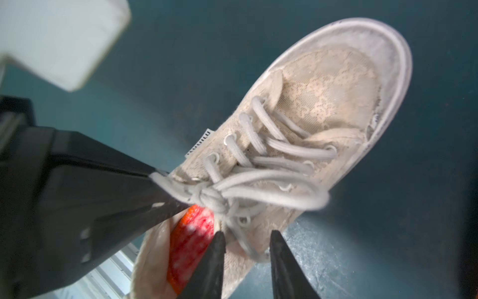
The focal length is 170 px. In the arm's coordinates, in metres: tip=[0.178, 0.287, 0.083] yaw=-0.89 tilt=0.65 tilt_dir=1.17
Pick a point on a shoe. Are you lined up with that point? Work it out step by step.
Shoe: pixel (328, 90)
Spot straight below the gripper: (255, 235)
Error right in the picture ≈ 0.047 m
Error up in the picture ≈ 0.090 m
Picture right, in the arm's axes = (cos(yaw), sin(yaw)) = (cos(-0.89), sin(-0.89)) = (0.629, -0.777)
Picture up, in the arm's axes = (-sin(yaw), cos(yaw)) = (0.777, 0.629)
Move = error right × picture right + error up × picture up = 0.047 × (0.629, -0.777) + 0.090 × (0.777, 0.629) = (0.099, 0.020) m
Goal = tip + move = (0.178, 0.287) + (0.099, 0.020) = (0.277, 0.307) m
Distance to move = √(0.099² + 0.020²) = 0.101 m
Lined up (within 0.02 m)? 0.101 ≥ 0.02, so no
